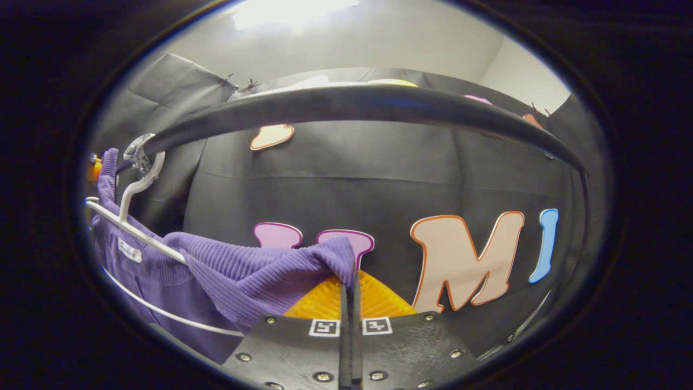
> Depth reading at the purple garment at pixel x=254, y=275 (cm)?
roughly 10.8 cm
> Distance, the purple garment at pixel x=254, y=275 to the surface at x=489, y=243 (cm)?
roughly 43.1 cm
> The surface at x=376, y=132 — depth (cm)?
roughly 43.5 cm
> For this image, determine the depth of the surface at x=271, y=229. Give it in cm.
roughly 39.3 cm
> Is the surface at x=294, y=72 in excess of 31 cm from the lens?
yes
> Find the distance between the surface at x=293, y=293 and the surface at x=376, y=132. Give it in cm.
roughly 44.8 cm
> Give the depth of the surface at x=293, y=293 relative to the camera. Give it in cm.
roughly 11.9 cm
